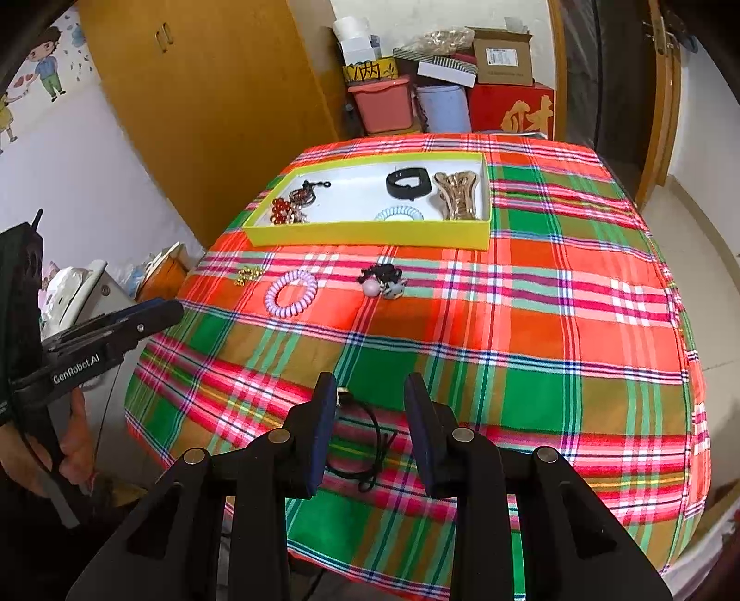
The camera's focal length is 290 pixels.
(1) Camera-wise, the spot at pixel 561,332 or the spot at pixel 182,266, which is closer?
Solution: spot at pixel 561,332
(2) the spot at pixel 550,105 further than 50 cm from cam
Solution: Yes
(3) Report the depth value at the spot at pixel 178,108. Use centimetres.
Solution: 62
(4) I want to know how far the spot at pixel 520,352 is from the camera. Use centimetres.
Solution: 18
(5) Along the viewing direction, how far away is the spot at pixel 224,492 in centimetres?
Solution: 6
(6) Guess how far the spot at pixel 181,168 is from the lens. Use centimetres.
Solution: 83
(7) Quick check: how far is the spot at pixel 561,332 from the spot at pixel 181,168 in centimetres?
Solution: 124
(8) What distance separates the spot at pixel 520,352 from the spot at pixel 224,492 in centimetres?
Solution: 19
